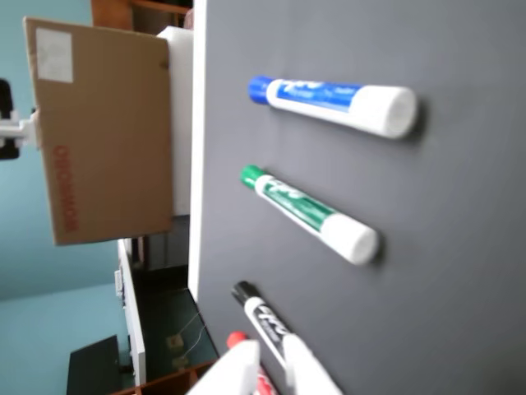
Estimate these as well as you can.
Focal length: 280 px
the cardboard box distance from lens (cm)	56.0
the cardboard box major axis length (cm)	41.7
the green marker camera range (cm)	15.4
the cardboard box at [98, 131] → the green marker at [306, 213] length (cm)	55.1
